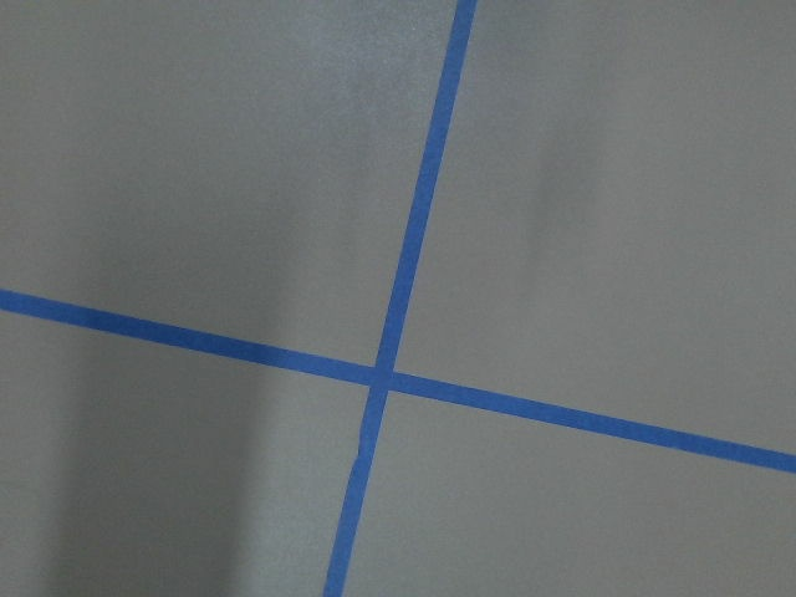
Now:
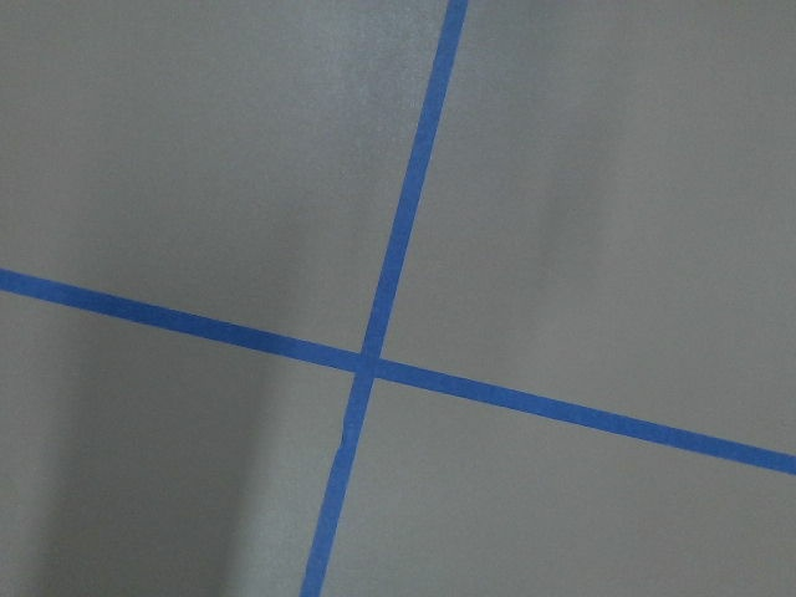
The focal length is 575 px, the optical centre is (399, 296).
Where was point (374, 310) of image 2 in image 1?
[387, 325]
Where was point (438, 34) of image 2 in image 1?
[443, 53]
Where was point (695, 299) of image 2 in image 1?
[698, 306]
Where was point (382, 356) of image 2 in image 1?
[395, 369]
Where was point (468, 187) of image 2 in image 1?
[475, 202]
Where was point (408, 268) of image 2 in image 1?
[419, 283]
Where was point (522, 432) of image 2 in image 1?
[532, 439]
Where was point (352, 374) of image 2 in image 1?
[367, 388]
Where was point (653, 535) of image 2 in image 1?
[659, 534]
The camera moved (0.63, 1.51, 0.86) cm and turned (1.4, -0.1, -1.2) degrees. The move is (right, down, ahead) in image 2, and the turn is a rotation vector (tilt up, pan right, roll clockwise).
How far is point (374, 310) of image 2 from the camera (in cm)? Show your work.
Same point in image 1: (387, 325)
Lens distortion: small
Without the rotation = (387, 325) rotated by (-1.4, 0.1, 1.2) degrees = (387, 339)
Parallax in y = 339 - 310 = 29 px
Pixels from centre = 339 - 296 = 43 px
Depth = (focal length * move down - pixels from centre * move ahead) / parallax = (575 * 1.51 - 43 * 0.86) / 29 = (868.25 - 36.98) / 29 = 831.27 / 29 = 28.7 cm
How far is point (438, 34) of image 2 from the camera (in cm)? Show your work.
Same point in image 1: (443, 53)
Lens distortion: small
Without the rotation = (443, 53) rotated by (-1.4, 0.1, 1.2) degrees = (448, 70)
Parallax in y = 70 - 34 = 36 px
Pixels from centre = 70 - 296 = -226 px
Depth = (focal length * move down - pixels from centre * move ahead) / parallax = (575 * 1.51 - (-226) * 0.86) / 36 = (868.25 - (-194.36)) / 36 = 1062.61 / 36 = 29.5 cm
